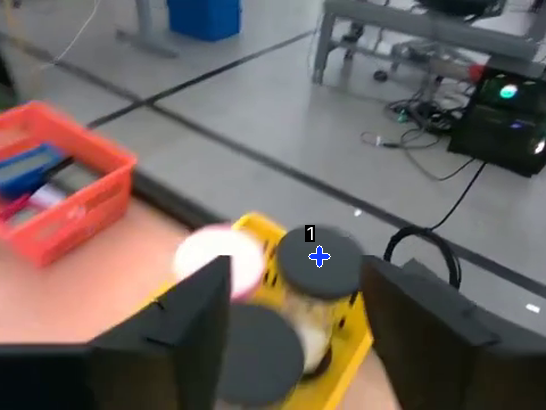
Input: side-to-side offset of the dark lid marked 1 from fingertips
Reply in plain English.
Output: The horizontal offset in the image from the tool tip to the dark lid marked 1 is 0.7 inches to the right.
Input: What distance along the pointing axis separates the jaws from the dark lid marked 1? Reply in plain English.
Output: For the fingertips to be even with the dark lid marked 1, the arm must advance 2.8 inches.
